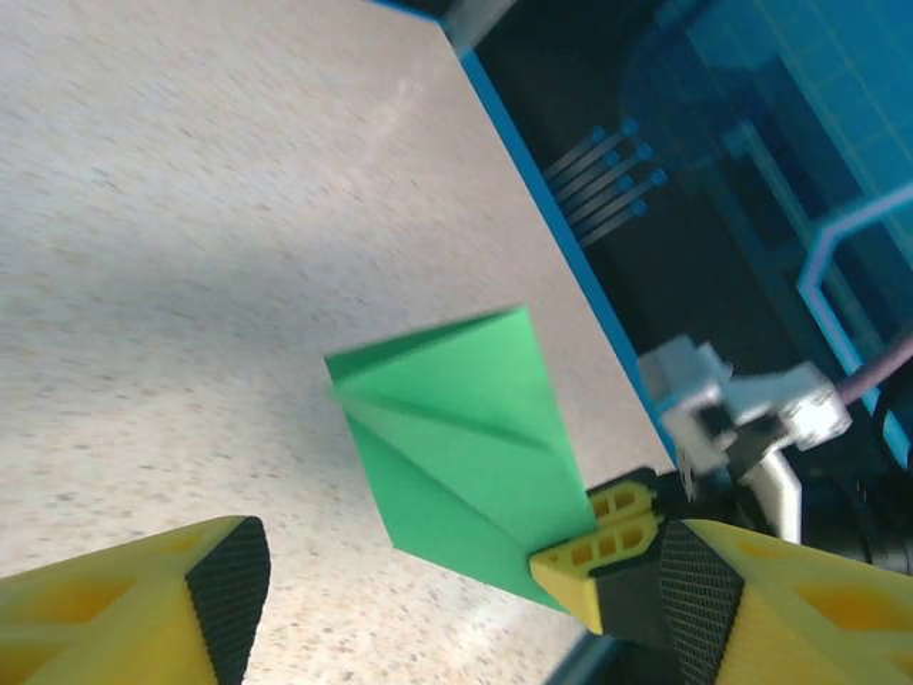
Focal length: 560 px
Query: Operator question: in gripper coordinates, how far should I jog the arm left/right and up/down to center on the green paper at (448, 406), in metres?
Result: 0.006 m left / 0.049 m down.
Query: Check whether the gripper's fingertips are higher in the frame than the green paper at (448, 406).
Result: No.
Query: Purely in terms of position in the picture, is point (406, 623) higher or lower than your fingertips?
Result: Lower.
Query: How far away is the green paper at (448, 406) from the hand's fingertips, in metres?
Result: Around 0.126 m.
